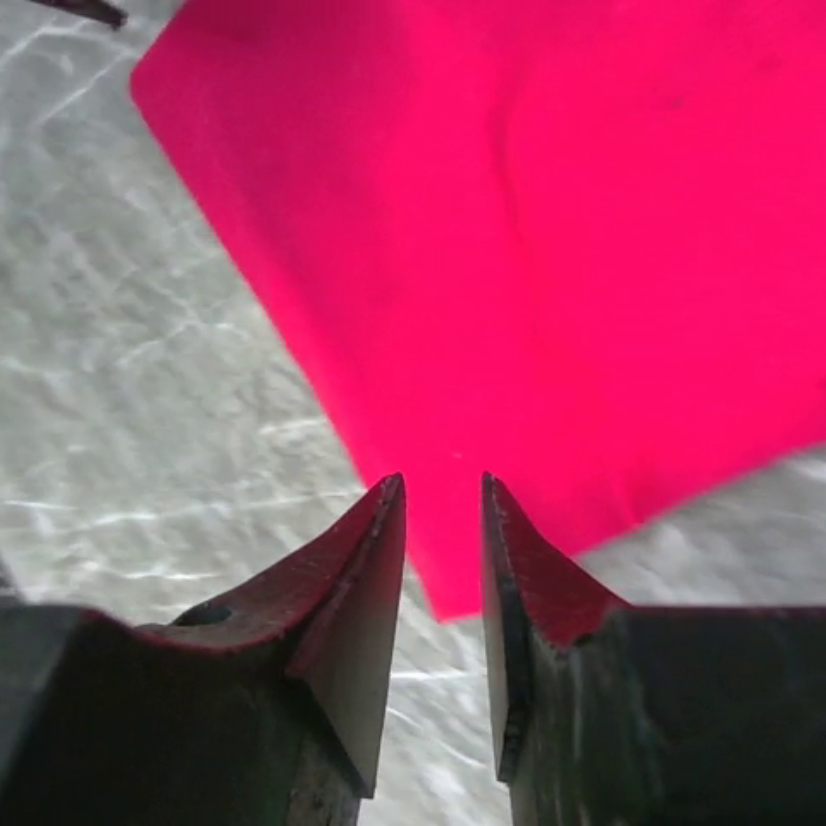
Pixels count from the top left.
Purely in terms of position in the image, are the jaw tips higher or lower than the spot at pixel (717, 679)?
higher
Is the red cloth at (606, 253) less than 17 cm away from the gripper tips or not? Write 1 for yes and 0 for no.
1
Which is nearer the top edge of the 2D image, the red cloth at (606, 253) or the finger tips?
the red cloth at (606, 253)
